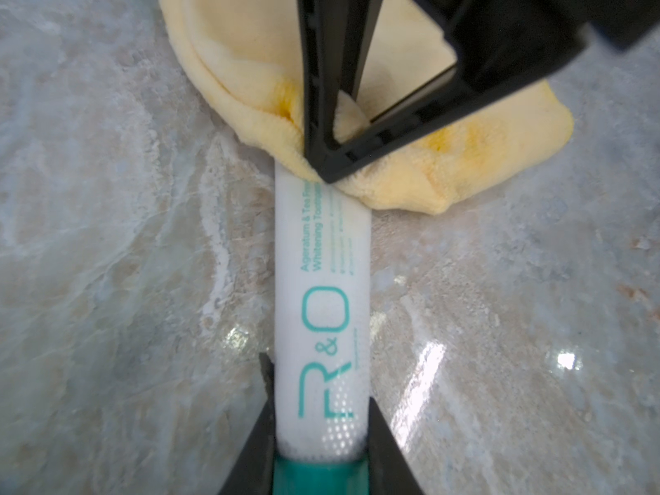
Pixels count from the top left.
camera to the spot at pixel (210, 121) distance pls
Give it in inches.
~5.2 inches

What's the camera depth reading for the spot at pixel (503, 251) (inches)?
~5.4 inches

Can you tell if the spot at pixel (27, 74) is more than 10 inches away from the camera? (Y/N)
N

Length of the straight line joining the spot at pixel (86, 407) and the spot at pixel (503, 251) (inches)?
~7.0 inches

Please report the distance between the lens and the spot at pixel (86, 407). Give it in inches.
~3.6 inches

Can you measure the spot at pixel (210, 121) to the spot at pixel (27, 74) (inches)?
~3.4 inches

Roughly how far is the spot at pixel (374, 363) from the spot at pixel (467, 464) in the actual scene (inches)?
~1.9 inches

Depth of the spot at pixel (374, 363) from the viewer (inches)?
~4.3 inches

